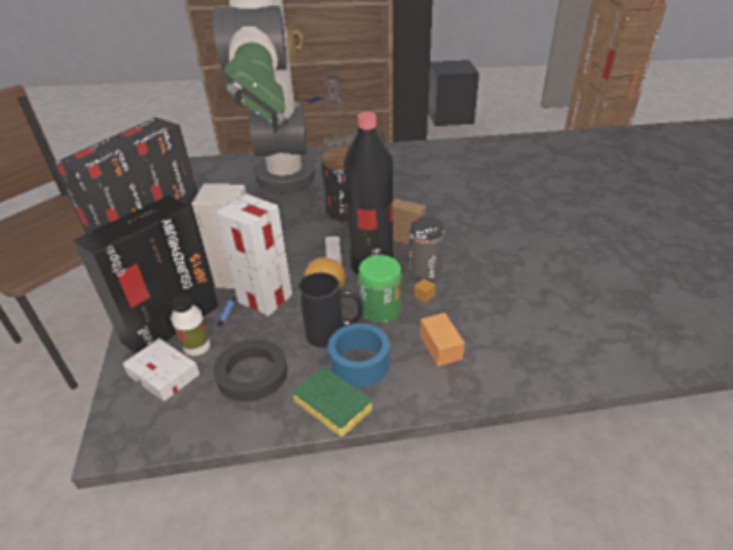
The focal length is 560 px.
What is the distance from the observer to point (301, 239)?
122.7cm

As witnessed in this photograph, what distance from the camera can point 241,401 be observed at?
2.908 ft

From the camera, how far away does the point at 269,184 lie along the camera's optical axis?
1364mm

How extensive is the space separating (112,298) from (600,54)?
2024 mm

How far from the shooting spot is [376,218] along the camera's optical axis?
103.2cm

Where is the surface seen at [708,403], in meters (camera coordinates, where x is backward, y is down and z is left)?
(-1.864, 0.449, -1.204)

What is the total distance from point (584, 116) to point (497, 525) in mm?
1676

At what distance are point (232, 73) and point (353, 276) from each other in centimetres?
41.5

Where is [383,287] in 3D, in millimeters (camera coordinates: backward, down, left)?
(-961, 22, -30)

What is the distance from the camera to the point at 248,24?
3.467 ft

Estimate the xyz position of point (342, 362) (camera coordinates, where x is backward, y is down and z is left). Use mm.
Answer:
(-879, 138, 37)

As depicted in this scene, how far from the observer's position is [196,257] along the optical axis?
978 millimetres

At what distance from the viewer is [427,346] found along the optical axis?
0.955 metres

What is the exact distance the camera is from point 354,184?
0.996 meters

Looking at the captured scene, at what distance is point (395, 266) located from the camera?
979 mm

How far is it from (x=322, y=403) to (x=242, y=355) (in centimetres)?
18.4
